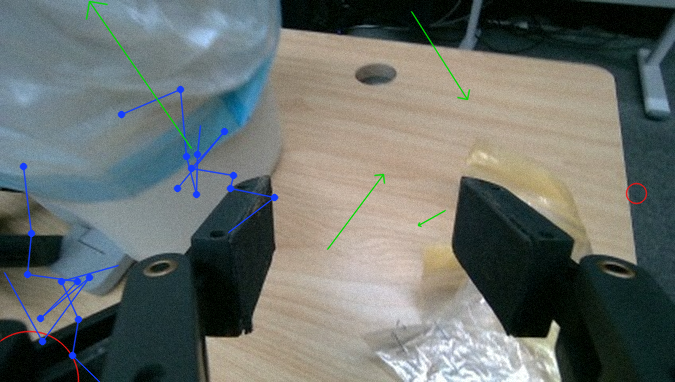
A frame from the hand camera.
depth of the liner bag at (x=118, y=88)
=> Maybe 153 mm.
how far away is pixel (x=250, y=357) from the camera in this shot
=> Approximately 213 mm.
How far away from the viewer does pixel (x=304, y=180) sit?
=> Pixel (x=304, y=180) sits about 308 mm away.
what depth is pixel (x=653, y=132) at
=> Approximately 1223 mm.
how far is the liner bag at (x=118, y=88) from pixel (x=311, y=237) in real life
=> 161 mm or so.
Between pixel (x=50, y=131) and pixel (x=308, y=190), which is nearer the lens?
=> Pixel (x=50, y=131) is closest.
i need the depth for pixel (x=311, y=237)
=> Looks like 268 mm.
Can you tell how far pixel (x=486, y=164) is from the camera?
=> The camera is 216 mm from pixel (x=486, y=164).
